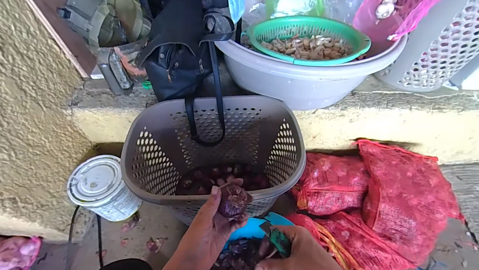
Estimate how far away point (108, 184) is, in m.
0.688
